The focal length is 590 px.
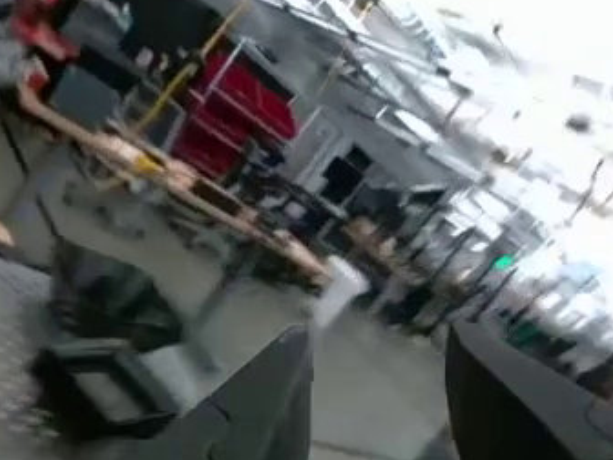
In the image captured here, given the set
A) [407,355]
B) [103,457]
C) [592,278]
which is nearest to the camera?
[103,457]

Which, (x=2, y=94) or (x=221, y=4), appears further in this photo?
(x=221, y=4)

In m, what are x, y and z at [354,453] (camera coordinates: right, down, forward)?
(0.268, 1.233, 3.210)

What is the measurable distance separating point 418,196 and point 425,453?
2912mm

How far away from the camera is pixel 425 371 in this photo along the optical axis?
5.672 metres

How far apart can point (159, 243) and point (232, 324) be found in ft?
2.821

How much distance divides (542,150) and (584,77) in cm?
67.0

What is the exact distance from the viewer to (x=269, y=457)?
6.2 centimetres

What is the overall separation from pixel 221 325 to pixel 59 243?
10.472ft

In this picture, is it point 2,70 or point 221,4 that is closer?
point 2,70

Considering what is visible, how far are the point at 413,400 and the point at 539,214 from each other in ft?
5.947

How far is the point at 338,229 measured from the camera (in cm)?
520.4

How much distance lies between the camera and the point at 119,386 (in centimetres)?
32.8

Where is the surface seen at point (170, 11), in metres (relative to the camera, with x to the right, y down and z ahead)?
(-0.927, -1.488, 4.085)

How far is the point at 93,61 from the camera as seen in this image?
7.149ft

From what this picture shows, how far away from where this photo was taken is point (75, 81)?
2.112m

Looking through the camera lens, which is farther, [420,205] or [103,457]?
[420,205]

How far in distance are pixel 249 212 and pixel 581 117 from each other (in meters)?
2.789

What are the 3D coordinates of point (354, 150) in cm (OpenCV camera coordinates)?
(41.6, -67.3, 506.3)

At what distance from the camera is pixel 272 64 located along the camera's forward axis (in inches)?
186.16

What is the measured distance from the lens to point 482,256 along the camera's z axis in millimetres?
5036

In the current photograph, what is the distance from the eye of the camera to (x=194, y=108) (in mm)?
4519

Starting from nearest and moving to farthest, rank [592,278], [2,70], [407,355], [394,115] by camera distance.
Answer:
[2,70] < [592,278] < [394,115] < [407,355]
